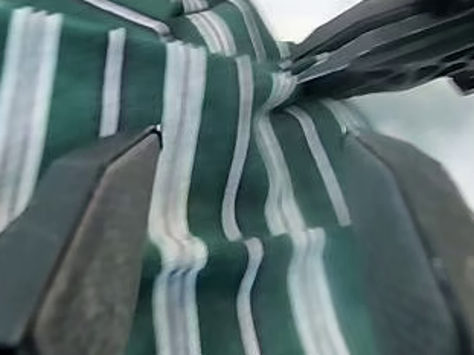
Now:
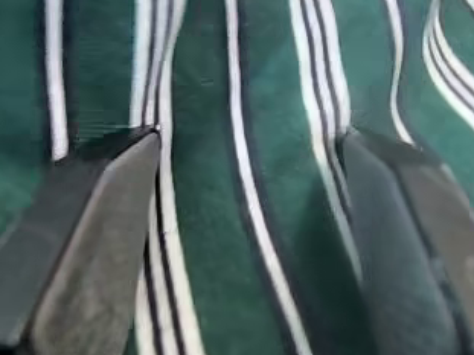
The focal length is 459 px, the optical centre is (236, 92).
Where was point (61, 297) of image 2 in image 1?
on the gripper
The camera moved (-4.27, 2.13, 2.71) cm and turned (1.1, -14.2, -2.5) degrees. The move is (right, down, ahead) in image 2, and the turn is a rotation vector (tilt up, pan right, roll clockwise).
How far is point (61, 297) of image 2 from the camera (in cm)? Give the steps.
In image 1: it moves with the camera, so can't triangulate
Depth by eye ≈ 5.7 cm
